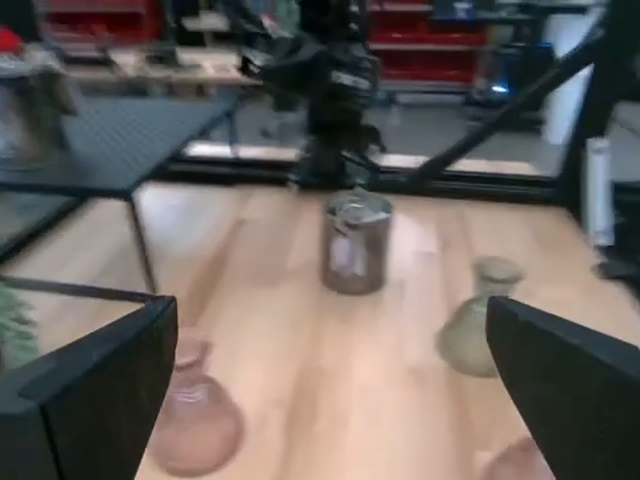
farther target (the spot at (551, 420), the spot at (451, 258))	the spot at (451, 258)
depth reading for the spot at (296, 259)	54 cm
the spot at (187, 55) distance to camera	228 cm
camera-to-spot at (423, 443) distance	32 cm
